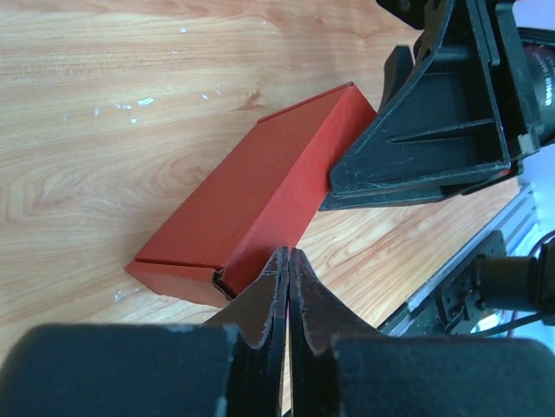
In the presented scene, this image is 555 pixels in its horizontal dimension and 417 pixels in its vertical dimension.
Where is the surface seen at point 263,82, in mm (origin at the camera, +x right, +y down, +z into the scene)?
(-10, -87, 262)

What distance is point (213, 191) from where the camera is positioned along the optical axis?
0.197m

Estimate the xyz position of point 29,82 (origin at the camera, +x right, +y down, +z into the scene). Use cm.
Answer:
(-11.2, -5.6, 17.1)

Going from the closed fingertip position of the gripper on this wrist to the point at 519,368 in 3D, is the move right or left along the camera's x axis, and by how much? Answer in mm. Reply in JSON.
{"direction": "right", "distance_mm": 17}

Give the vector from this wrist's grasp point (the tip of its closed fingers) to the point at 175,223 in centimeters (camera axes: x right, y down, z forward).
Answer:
(-5.5, -1.1, 4.3)

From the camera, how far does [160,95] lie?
0.695ft

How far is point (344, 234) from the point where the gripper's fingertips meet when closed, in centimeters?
16.3

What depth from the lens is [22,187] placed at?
0.166 m

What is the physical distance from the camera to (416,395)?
29mm

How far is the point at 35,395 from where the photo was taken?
0.099ft

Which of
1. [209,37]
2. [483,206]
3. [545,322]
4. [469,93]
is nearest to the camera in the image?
[469,93]

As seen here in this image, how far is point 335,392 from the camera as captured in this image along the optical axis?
0.108 feet

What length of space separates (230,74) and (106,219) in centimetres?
12.1

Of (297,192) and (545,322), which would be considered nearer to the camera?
(297,192)

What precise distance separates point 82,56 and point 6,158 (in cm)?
6.2

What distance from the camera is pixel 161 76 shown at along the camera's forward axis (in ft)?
0.700

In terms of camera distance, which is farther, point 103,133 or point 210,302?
point 103,133

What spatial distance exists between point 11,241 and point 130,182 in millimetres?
58

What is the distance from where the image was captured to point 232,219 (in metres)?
0.155

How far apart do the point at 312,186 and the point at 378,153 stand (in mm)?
36

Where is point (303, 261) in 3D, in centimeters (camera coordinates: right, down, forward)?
(0.9, 1.8, 12.9)

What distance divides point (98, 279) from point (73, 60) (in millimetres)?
106

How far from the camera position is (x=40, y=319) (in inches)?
6.51

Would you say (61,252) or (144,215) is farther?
(144,215)

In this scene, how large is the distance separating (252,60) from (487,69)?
0.492 feet

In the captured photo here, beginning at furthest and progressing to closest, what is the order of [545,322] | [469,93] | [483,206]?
[483,206] > [545,322] > [469,93]

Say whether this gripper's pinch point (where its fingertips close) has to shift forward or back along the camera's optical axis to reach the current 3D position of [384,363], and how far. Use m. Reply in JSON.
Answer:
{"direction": "back", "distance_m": 0.118}
